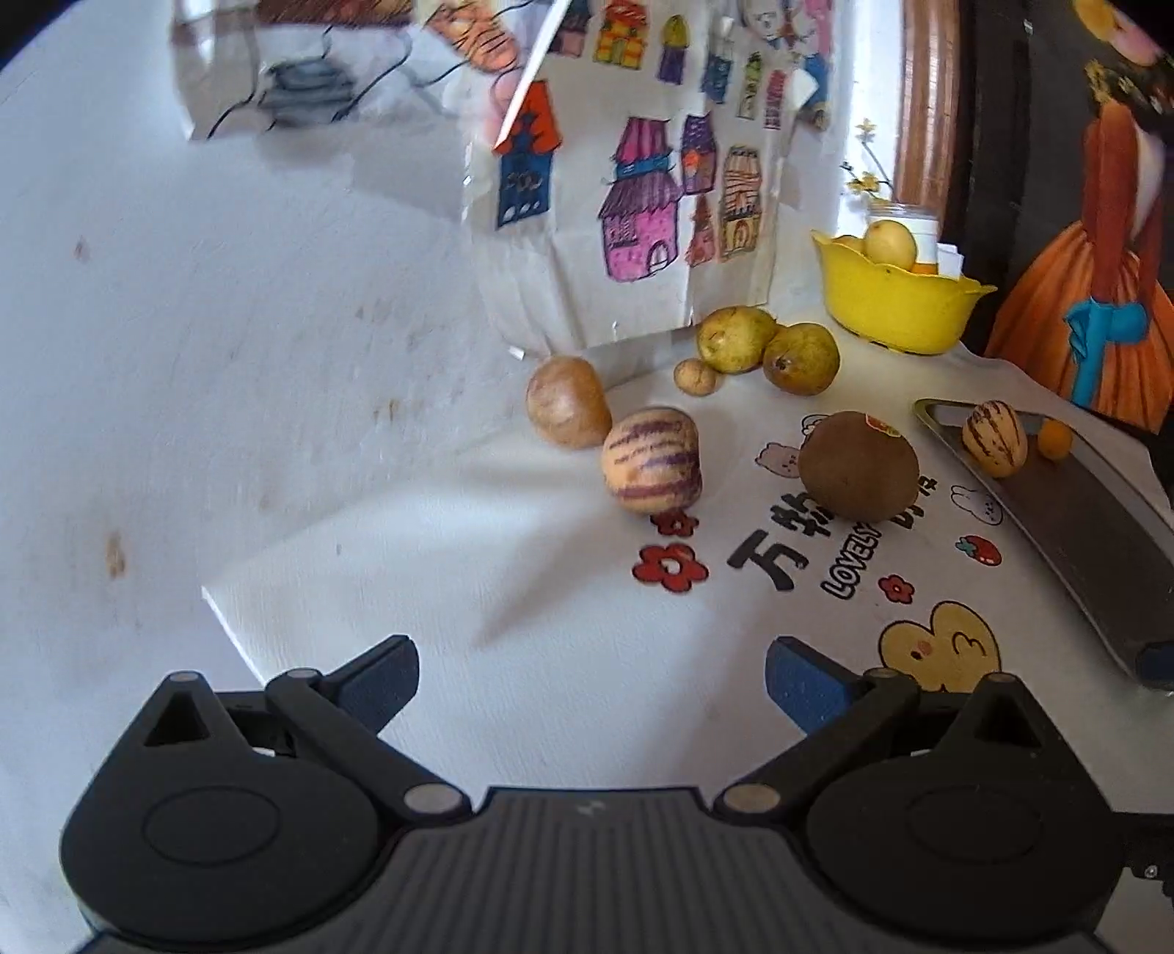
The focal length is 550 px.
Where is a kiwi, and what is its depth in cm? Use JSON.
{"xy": [858, 468], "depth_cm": 23.3}
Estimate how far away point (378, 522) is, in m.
0.233
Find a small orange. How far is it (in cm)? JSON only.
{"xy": [1054, 439], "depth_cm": 31.8}
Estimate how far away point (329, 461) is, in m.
0.233
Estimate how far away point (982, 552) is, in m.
0.237
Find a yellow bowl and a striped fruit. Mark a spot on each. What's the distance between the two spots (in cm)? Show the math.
Yellow bowl: at (910, 312), depth: about 45.1 cm
Striped fruit: at (650, 461), depth: about 22.4 cm
Gap across the image: about 34.4 cm
Depth gap = 45.1 - 22.4 = 22.7 cm
Distance = sqrt(gap across the image^2 + depth gap^2) = sqrt(34.4^2 + 22.7^2) = 41.2 cm
